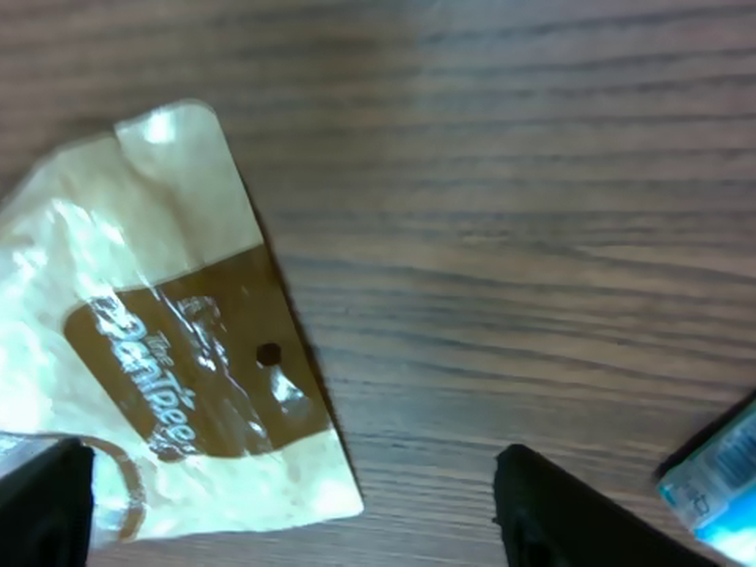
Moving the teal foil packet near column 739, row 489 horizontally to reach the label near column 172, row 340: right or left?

left

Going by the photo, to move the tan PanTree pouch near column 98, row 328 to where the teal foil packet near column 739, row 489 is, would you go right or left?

right

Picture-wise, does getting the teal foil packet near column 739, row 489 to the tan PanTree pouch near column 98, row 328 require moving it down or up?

up

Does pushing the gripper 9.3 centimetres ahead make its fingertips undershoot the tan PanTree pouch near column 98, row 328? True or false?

false

